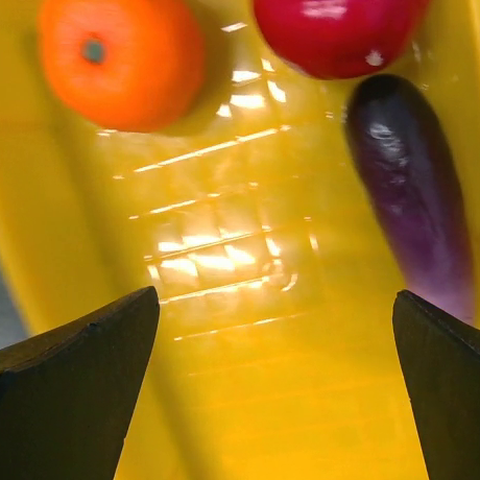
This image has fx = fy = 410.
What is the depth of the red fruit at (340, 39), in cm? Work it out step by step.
Actual size: about 5.7 cm
Edge pixels: (265, 39), (409, 39)
Apparent size = 409 - 265 = 144 px
Depth = focal length * actual size / apparent size = 410 * 5.7 / 144 = 16.2 cm
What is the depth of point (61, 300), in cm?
22.1
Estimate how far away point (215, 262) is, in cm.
25.2
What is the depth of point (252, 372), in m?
0.269
